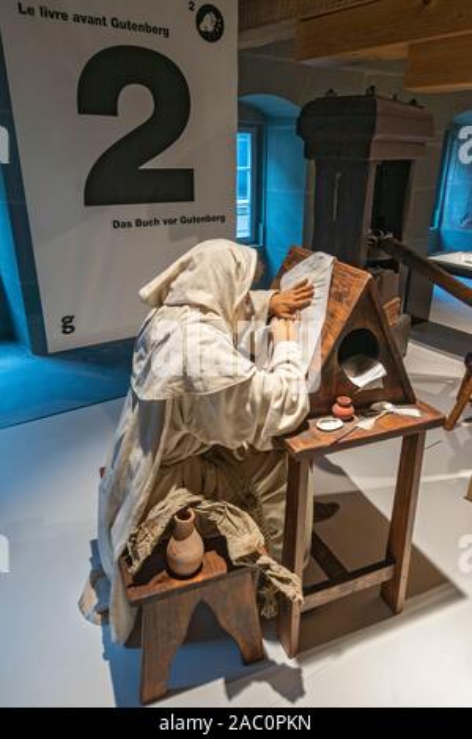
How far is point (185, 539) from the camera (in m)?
1.326
